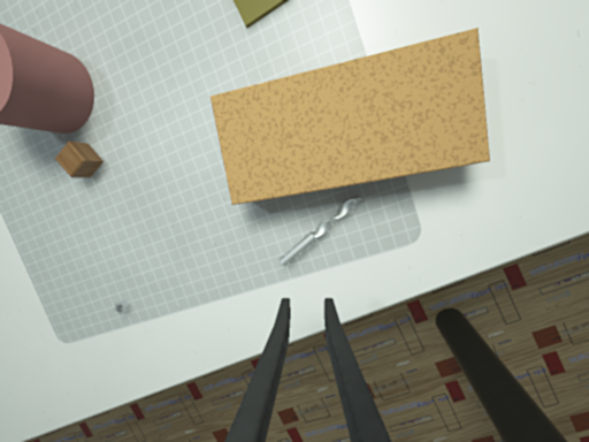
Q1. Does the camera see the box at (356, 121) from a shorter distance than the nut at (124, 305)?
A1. yes

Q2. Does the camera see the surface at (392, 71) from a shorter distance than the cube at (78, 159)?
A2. yes

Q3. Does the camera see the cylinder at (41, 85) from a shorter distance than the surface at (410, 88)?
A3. no

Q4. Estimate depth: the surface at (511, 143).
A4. The camera is 17.3 centimeters from the surface at (511, 143).

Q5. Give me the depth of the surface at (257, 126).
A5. It's 16.5 centimeters away.

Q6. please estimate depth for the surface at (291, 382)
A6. About 106.8 centimeters.

